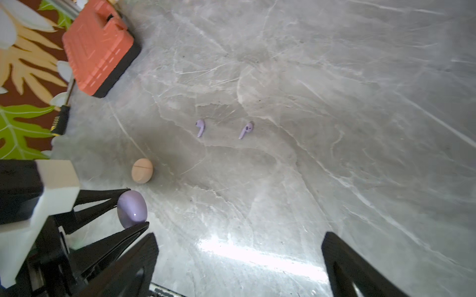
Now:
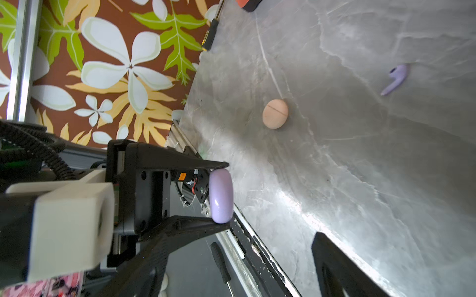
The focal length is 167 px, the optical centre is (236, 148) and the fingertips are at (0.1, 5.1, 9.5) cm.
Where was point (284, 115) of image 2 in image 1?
[150, 169]
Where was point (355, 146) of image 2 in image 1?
[197, 171]
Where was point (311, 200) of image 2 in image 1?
[186, 222]
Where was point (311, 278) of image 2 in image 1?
[206, 281]
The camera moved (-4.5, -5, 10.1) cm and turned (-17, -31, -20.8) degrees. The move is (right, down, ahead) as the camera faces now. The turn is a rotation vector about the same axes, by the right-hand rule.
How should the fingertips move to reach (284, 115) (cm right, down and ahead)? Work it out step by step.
In image 1: (150, 169)
Lens distortion: small
Corrected for the turn = (150, 169) rotated by (17, 31, 20.8) degrees = (252, 106)
Shift in x = 252 - 284 = -32 px
Pixels from centre = 252 - 236 = 16 px
Depth = (focal length * move right - pixels from centre * move ahead) / shift = (167 * (-4.5) - 16 * 10.1) / (-32) = (-751.5 - 161.6) / (-32) = -913.1 / (-32) = 28.5 cm
Right of the camera ≈ 8.2 cm
Down from the camera ≈ -5.1 cm
From the fingertips = (right, down, depth) - fingertips = (8.2, -5.1, 28.5) - (0.1, 5.1, 9.5) = (8.1, -10.2, 19.0) cm
Between the fingers? no
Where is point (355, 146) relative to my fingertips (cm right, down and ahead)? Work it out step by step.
In image 1: (197, 171)
Lens distortion: small
Corrected for the turn = (197, 171) rotated by (17, 31, 20.8) degrees = (292, 122)
Shift in x = 292 - 355 = -63 px
Pixels from centre = 292 - 236 = 56 px
Depth = (focal length * move right - pixels from centre * move ahead) / shift = (167 * (-4.5) - 56 * 10.1) / (-63) = (-751.5 - 565.6) / (-63) = -1317.1 / (-63) = 20.9 cm
Right of the camera = (x - centre x) * depth / focal length = (355 - 236) * 20.9 / 167 = 14.9 cm
Down from the camera = (y - centre y) * depth / focal length = (146 - 148) * 20.9 / 167 = -0.3 cm
From the fingertips = (right, down, depth) - fingertips = (14.9, -0.3, 20.9) - (0.1, 5.1, 9.5) = (14.8, -5.4, 11.4) cm
Between the fingers? no
